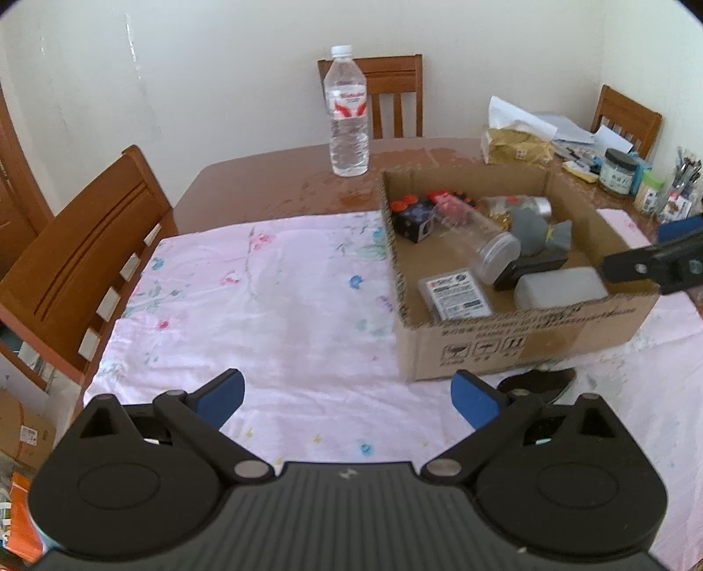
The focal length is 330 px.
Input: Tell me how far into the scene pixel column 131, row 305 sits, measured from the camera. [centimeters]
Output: about 35.1 centimeters
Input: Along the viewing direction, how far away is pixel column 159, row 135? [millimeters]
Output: about 1123 millimeters
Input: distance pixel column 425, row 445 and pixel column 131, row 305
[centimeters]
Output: about 37.0 centimeters
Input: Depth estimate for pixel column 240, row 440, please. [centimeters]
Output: about 23.1 centimeters
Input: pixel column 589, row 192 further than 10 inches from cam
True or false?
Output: true
